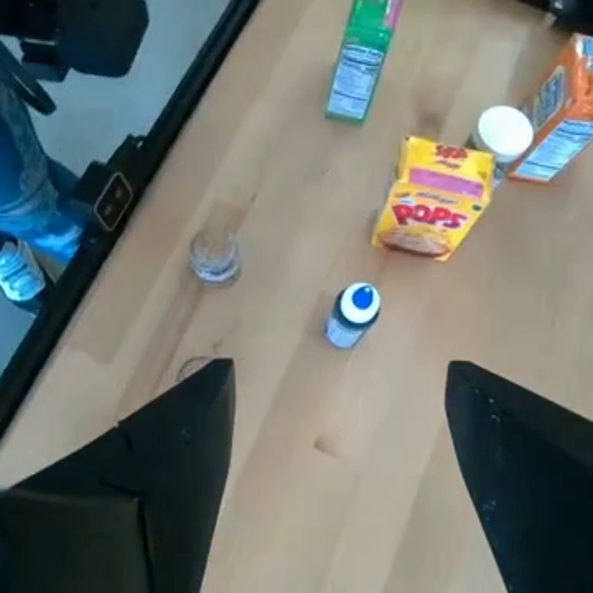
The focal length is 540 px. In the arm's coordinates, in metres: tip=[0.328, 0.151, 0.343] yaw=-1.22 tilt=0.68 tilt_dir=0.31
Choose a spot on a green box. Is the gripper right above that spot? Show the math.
Green box: at (354, 55)
Where the gripper would land: (291, 448)
Offset right in the image ~ 0.047 m
Offset up in the image ~ 0.316 m
Image right, in the arm's axes = (cos(yaw), sin(yaw)) = (cos(-1.22), sin(-1.22)) = (0.344, -0.939)
Image up, in the arm's axes = (-sin(yaw), cos(yaw)) = (0.939, 0.344)
Move = offset right * image right + offset up * image up = 0.047 * (0.344, -0.939) + 0.316 * (0.939, 0.344) = (0.313, 0.065) m
Target = tip + move = (0.328, 0.151) + (0.313, 0.065) = (0.641, 0.216) m
Length of the move = sqrt(0.313**2 + 0.065**2) = 0.320 m
Lined up (within 0.02 m)? 0.320 >= 0.02, so no
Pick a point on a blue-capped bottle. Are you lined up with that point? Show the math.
Blue-capped bottle: at (358, 303)
Where the gripper would land: (291, 448)
Offset right in the image ~ 0.044 m
Offset up in the image ~ 0.097 m
Image right, in the arm's axes = (cos(yaw), sin(yaw)) = (cos(-1.22), sin(-1.22)) = (0.344, -0.939)
Image up, in the arm's axes = (-sin(yaw), cos(yaw)) = (0.939, 0.344)
Move = offset right * image right + offset up * image up = 0.044 * (0.344, -0.939) + 0.097 * (0.939, 0.344) = (0.106, -0.008) m
Target = tip + move = (0.328, 0.151) + (0.106, -0.008) = (0.434, 0.143) m
Length of the move = sqrt(0.106**2 + (-0.008)**2) = 0.106 m
Lined up (within 0.02 m)? 0.106 >= 0.02, so no
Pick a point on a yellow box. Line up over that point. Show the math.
Yellow box: at (438, 198)
Where the gripper would land: (291, 448)
Offset right in the image ~ 0.106 m
Offset up in the image ~ 0.179 m
Image right, in the arm's axes = (cos(yaw), sin(yaw)) = (cos(-1.22), sin(-1.22)) = (0.344, -0.939)
Image up, in the arm's axes = (-sin(yaw), cos(yaw)) = (0.939, 0.344)
Move = offset right * image right + offset up * image up = 0.106 * (0.344, -0.939) + 0.179 * (0.939, 0.344) = (0.205, -0.038) m
Target = tip + move = (0.328, 0.151) + (0.205, -0.038) = (0.533, 0.113) m
Length of the move = sqrt(0.205**2 + (-0.038)**2) = 0.208 m
Lined up before the move (within 0.02 m)? 0.208 >= 0.02, so no
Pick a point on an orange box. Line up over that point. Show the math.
Orange box: at (570, 107)
Where the gripper would land: (291, 448)
Offset right in the image ~ 0.217 m
Offset up in the image ~ 0.259 m
Image right, in the arm's axes = (cos(yaw), sin(yaw)) = (cos(-1.22), sin(-1.22)) = (0.344, -0.939)
Image up, in the arm's axes = (-sin(yaw), cos(yaw)) = (0.939, 0.344)
Move = offset right * image right + offset up * image up = 0.217 * (0.344, -0.939) + 0.259 * (0.939, 0.344) = (0.318, -0.115) m
Target = tip + move = (0.328, 0.151) + (0.318, -0.115) = (0.646, 0.036) m
Length of the move = sqrt(0.318**2 + (-0.115)**2) = 0.338 m
Lined up before the move (within 0.02 m)? 0.338 >= 0.02, so no
